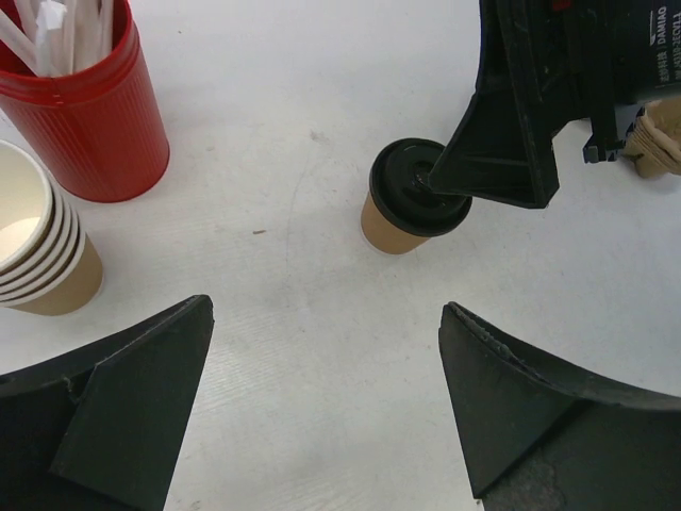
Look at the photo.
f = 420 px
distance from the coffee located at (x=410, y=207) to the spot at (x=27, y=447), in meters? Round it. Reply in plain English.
The actual distance between the coffee located at (x=410, y=207) and the spot at (x=27, y=447) is close to 0.29 m.
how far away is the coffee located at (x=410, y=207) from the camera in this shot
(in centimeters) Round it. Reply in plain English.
The estimated depth of the coffee located at (x=410, y=207) from the camera is 33 cm.
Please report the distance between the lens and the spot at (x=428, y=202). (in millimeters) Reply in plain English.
The camera is separated from the spot at (x=428, y=202) by 328 mm.
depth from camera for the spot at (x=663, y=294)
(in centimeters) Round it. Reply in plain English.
The distance from the camera to the spot at (x=663, y=294) is 48 cm.
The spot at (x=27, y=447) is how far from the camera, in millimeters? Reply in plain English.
Along the camera's viewing axis, the spot at (x=27, y=447) is 63 mm out.
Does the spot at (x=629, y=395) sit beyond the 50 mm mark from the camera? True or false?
True.
